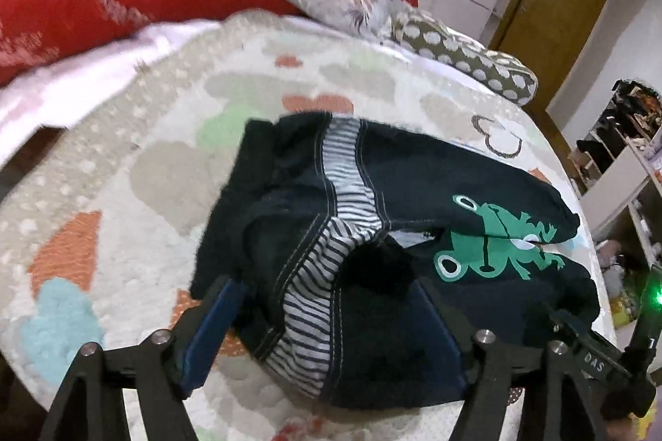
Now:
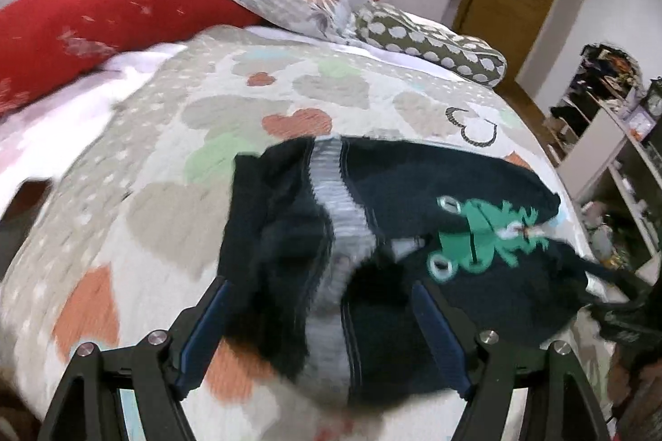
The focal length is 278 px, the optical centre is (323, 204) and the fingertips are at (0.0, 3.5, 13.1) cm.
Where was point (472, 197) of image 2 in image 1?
[491, 202]
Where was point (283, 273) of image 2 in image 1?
[274, 242]
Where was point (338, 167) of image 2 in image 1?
[353, 148]
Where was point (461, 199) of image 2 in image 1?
[479, 201]
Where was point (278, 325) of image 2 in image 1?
[256, 299]
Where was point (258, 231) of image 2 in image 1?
[256, 198]
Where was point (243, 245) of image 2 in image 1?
[237, 209]
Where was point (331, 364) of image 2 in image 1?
[309, 350]
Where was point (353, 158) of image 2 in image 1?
[370, 142]
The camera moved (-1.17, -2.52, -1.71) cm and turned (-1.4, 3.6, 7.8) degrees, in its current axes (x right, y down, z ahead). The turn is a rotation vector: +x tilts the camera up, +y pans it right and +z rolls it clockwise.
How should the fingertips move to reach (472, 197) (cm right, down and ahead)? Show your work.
Same point in image 1: (491, 202)
Lens distortion: too large to triangulate
Depth by eye ≈ 30.0 cm
Right of the camera ≈ 18.1 cm
Down from the camera ≈ -0.9 cm
From the fingertips = (right, down, depth) - fingertips = (18.1, -0.9, 30.0) - (0.0, 3.5, 13.1) = (18.1, -4.4, 16.9) cm
Would the fingertips close on that exact spot? no
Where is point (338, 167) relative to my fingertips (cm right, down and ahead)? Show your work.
Same point in image 1: (353, 148)
Lens distortion: small
Without the rotation = (353, 148) rotated by (1.4, -3.6, -7.8) degrees = (327, 139)
Disparity in y = 139 - 167 = -28 px
Pixels from centre = 139 - 204 = -65 px
Depth = (focal length · move down - pixels from centre · move ahead) / disparity = (278 · (-2.52) - (-65) · (-1.71)) / (-28) = (-700.56 - 111.15) / (-28) = -811.71 / (-28) = 29.0 cm
Right of the camera = (x - centre x) · depth / focal length = (338 - 323) · 29.0 / 278 = 1.6 cm
Down from the camera = (y - centre y) · depth / focal length = (167 - 204) · 29.0 / 278 = -3.9 cm
From the fingertips = (right, down, depth) - fingertips = (1.6, -3.9, 29.0) - (0.0, 3.5, 13.1) = (1.6, -7.4, 15.9) cm
Would the fingertips close on that exact spot? no
